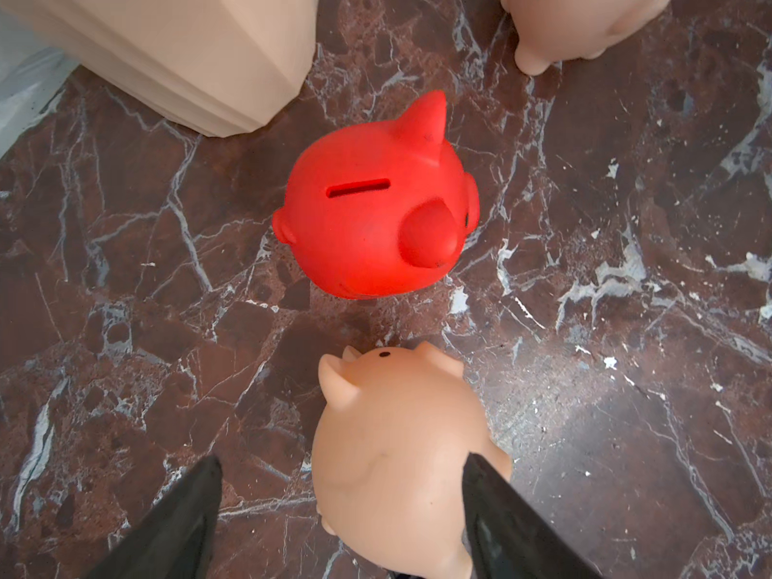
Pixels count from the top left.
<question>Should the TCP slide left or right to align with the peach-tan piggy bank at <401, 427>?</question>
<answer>right</answer>
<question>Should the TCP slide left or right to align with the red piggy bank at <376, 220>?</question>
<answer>right</answer>
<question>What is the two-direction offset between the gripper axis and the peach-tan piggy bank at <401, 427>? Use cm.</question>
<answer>right: 3.1 centimeters, down: 4.5 centimeters</answer>
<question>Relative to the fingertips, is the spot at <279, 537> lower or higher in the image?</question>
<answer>lower</answer>
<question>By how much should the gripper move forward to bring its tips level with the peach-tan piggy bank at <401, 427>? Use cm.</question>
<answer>5.4 centimeters</answer>
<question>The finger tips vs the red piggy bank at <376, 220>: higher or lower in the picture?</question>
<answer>lower</answer>
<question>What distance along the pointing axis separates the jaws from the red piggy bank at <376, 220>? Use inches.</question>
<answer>3.9 inches</answer>
